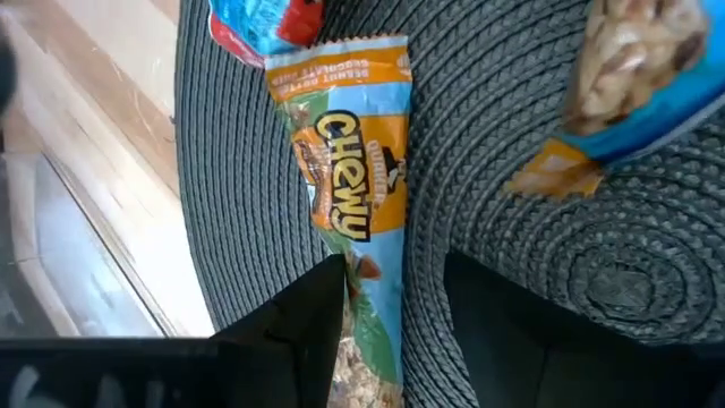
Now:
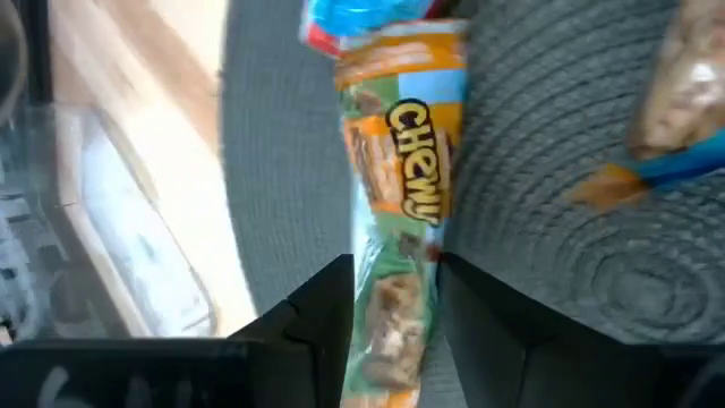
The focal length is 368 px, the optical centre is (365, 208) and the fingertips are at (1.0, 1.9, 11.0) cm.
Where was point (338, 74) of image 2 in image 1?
[273, 91]
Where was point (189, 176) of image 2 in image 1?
[147, 216]
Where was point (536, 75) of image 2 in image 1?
[478, 80]
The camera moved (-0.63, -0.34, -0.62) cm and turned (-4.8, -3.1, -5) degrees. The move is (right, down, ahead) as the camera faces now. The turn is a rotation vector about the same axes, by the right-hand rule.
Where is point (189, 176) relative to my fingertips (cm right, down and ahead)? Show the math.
In image 1: (147, 216)
Lens distortion: small, but there's too little parallax to triangulate reliably
Estimated depth ≈ 22.3 cm
Right of the camera = (x - centre x) * depth / focal length = (189 - 365) * 22.3 / 368 = -10.7 cm
Down from the camera = (y - centre y) * depth / focal length = (176 - 208) * 22.3 / 368 = -1.9 cm
Offset = (right, down, depth) - fingertips = (-10.7, -1.9, 22.3) - (1.0, 1.9, 11.0) = (-11.7, -3.8, 11.3) cm
Is that point where the fingertips would close? no
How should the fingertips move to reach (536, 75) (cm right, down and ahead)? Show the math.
In image 1: (478, 80)
Lens distortion: small
Corrected for the turn = (478, 80) rotated by (4.8, 3.1, 5) degrees = (517, 53)
Parallax in y = 53 - 75 = -22 px
Pixels from centre = 53 - 208 = -155 px
Depth = (focal length * move down - pixels from centre * move ahead) / parallax = (368 * (-0.34) - (-155) * (-0.62)) / (-22) = (-125.12 - 96.1) / (-22) = -221.22 / (-22) = 10.1 cm
Right of the camera = (x - centre x) * depth / focal length = (536 - 365) * 10.1 / 368 = 4.7 cm
Down from the camera = (y - centre y) * depth / focal length = (75 - 208) * 10.1 / 368 = -3.7 cm
Offset = (right, down, depth) - fingertips = (4.7, -3.7, 10.1) - (1.0, 1.9, 11.0) = (3.7, -5.6, -0.9) cm
Is that point where the fingertips would close? no
